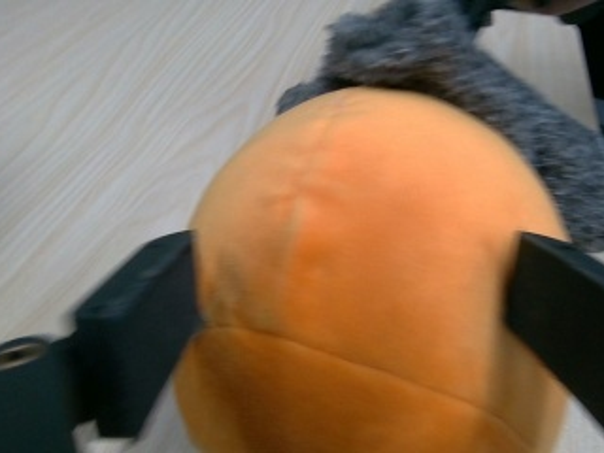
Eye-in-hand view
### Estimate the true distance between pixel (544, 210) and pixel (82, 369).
11.2 cm

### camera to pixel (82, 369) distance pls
6.3 cm

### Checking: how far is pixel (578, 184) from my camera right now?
16.1 cm

